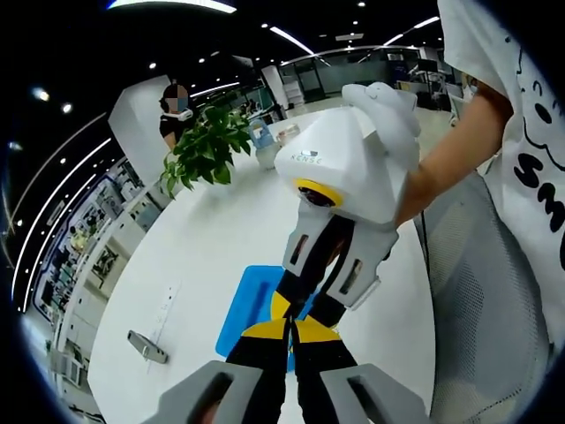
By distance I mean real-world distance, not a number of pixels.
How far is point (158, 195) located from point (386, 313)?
3.901 metres

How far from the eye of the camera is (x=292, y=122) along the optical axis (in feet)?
4.081

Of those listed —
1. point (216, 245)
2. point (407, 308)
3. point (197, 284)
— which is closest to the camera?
point (407, 308)

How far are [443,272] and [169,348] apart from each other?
593 millimetres

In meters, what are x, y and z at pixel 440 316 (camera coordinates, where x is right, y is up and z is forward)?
(0.238, -0.144, 0.201)

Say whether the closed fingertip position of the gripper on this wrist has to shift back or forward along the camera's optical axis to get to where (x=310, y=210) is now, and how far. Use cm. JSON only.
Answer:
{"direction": "forward", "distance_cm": 4.0}

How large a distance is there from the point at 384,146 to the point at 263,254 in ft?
1.204

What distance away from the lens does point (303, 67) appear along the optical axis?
12.685 feet

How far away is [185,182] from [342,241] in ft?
2.125

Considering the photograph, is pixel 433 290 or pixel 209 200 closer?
pixel 433 290

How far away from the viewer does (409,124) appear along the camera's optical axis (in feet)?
0.229

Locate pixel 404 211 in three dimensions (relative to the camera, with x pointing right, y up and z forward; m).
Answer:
(0.098, 0.013, 0.140)

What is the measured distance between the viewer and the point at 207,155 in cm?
49.8

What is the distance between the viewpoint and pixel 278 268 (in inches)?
12.37

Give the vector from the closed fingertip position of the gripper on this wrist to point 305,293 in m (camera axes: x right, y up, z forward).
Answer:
(0.009, 0.001, 0.037)

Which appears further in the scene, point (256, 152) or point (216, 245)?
point (256, 152)

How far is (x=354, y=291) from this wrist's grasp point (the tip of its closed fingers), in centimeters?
4.4

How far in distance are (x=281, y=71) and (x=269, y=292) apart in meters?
5.922

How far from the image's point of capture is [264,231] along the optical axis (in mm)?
473

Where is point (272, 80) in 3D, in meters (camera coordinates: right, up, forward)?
(-0.565, 4.265, 4.199)

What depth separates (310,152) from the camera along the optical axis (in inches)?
3.43

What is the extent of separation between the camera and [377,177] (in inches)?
3.31

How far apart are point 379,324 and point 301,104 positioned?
5806mm

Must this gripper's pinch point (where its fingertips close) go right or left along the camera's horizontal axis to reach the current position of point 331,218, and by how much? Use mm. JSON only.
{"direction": "right", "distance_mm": 27}

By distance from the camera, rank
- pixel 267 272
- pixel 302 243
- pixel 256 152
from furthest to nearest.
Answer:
pixel 256 152
pixel 267 272
pixel 302 243

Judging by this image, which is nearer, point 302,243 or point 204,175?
point 302,243

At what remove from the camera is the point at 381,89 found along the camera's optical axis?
0.068 metres
